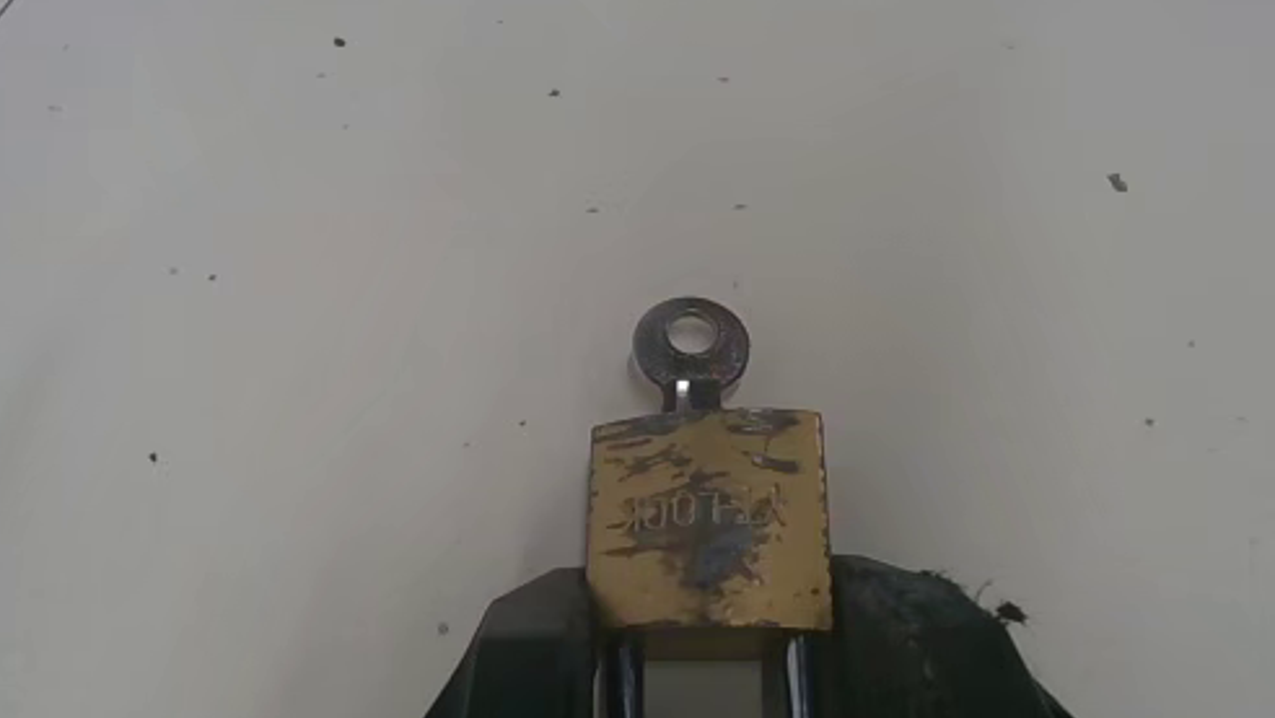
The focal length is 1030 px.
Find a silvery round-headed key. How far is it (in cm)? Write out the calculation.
Location: (693, 379)
Edge pixels: (633, 353), (747, 353)
Apparent span = 747 − 633 = 114 px
Real span ≈ 1.2 cm
Distance from the camera = focal length × real span / apparent span = 1030 × 1.2 / 114 = 10.8 cm
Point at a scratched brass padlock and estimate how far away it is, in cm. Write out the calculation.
Location: (706, 496)
Edge pixels: (586, 571), (827, 571)
Apparent span = 827 − 586 = 241 px
Real span ≈ 2.2 cm
Distance from the camera = focal length × real span / apparent span = 1030 × 2.2 / 241 = 9.4 cm
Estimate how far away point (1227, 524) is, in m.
0.100
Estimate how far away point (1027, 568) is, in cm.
10.3
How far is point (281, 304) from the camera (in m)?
0.128
